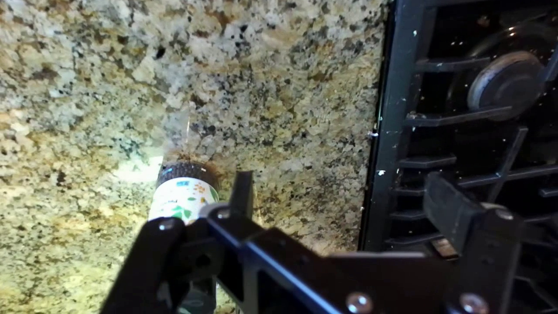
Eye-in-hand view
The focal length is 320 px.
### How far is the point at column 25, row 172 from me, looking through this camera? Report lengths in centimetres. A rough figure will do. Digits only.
33

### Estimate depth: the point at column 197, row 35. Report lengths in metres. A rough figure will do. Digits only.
0.27

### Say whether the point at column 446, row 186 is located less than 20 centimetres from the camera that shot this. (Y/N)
Y

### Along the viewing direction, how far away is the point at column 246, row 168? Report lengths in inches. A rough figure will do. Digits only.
15

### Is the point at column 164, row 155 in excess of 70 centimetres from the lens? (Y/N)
N

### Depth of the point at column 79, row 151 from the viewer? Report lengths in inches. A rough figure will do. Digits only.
13

